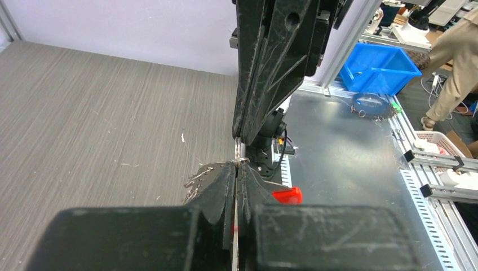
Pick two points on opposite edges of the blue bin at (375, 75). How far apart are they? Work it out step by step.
Real size ≈ 18.5 cm
Opposite edges: (378, 93), (383, 45)
Apparent size = √((383 − 378)² + (93 − 45)²) = 48 px
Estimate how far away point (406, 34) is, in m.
1.183
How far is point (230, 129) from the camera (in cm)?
67.3
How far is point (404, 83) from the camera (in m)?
0.865
